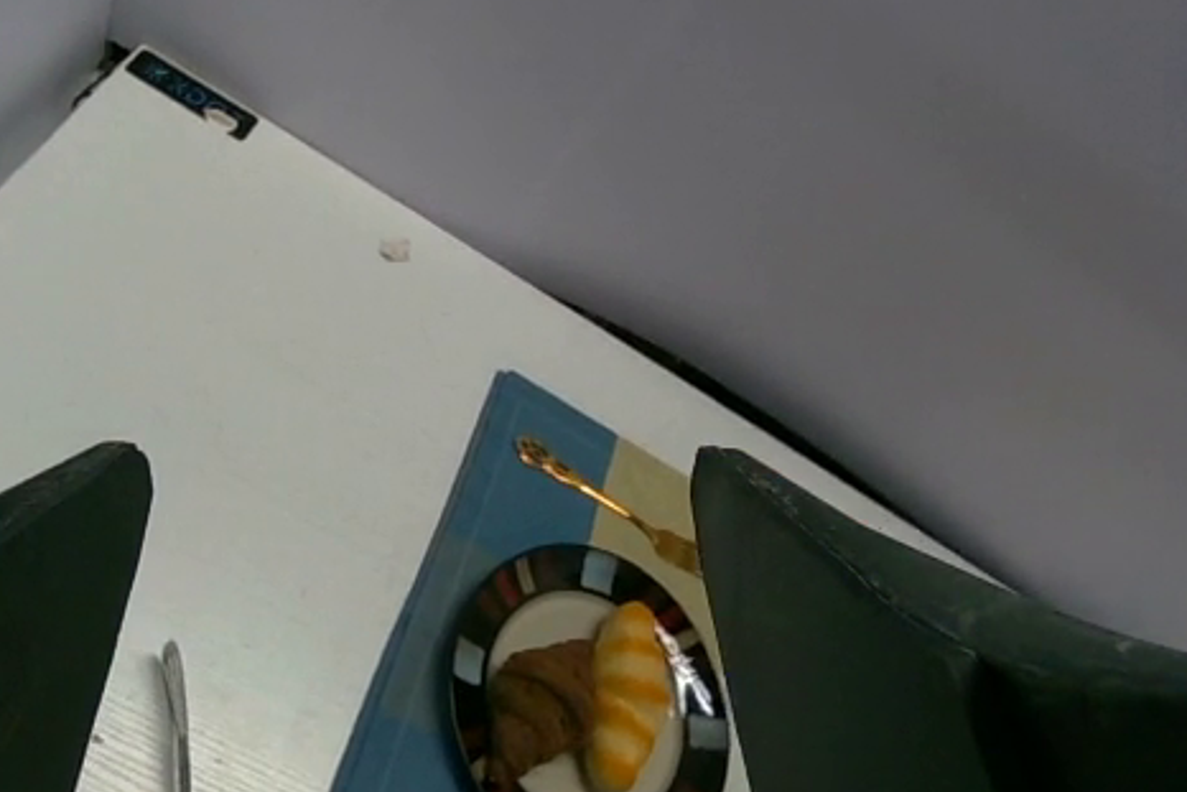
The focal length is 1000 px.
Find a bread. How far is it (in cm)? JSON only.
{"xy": [632, 671], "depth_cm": 68.2}
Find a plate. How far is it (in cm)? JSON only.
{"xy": [554, 594], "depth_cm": 71.9}
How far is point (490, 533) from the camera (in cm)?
73.9
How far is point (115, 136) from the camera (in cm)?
77.5
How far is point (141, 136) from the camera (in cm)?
78.5
